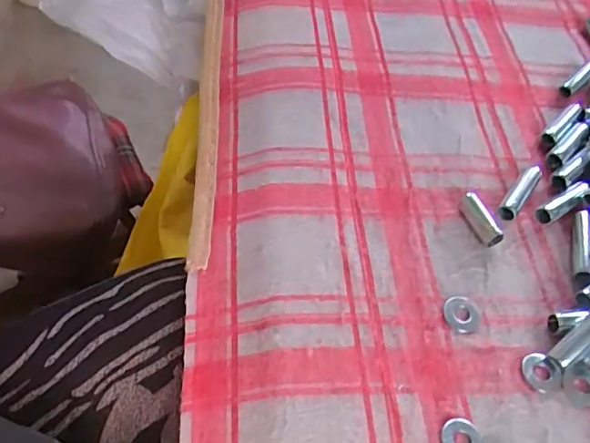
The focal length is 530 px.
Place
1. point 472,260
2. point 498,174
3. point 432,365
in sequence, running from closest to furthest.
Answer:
point 432,365
point 472,260
point 498,174

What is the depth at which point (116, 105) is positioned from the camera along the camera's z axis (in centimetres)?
101.1

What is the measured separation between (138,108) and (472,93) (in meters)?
0.76

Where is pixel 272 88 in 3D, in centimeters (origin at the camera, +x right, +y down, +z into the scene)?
(-1.4, -8.5, 34.2)

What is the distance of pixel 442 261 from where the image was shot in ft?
0.93

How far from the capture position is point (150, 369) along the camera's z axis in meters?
0.28

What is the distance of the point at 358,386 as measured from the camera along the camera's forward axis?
0.782 ft

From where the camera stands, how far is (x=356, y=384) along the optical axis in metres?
0.24

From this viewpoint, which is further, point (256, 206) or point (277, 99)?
point (277, 99)

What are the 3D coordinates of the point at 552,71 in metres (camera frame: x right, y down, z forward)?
(0.184, -0.107, 0.382)

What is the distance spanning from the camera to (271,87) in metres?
0.34

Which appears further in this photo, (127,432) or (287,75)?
(287,75)

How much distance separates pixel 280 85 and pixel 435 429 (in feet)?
0.73

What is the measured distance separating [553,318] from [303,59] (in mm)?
219

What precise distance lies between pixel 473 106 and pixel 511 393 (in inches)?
7.63

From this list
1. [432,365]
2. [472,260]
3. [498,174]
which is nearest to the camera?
[432,365]

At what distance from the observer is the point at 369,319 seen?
25.8cm

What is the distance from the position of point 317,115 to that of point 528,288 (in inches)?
6.16

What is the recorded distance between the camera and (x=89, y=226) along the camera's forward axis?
559mm

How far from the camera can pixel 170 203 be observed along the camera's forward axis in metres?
0.53

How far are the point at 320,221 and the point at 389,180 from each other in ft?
0.17

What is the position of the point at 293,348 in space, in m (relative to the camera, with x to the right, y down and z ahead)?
(-0.001, 0.059, 0.247)

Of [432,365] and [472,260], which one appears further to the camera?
[472,260]
